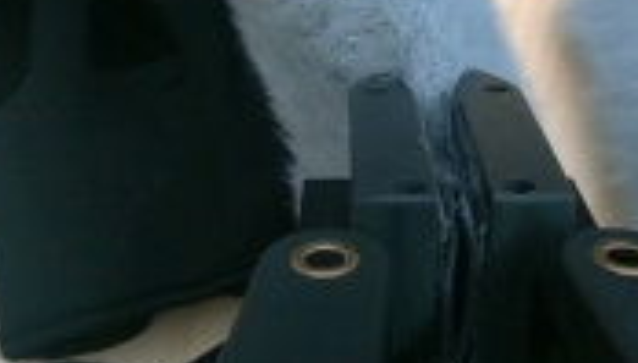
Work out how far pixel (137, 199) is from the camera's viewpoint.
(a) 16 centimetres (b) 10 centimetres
a
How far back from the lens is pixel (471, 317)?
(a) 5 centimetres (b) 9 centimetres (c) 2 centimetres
b
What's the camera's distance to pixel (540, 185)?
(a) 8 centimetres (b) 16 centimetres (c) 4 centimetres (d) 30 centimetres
a
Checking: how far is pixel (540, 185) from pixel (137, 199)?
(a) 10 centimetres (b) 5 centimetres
a
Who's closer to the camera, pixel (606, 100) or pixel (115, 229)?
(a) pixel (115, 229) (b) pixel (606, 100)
a
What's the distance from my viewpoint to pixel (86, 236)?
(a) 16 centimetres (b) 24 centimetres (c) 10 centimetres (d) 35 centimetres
a
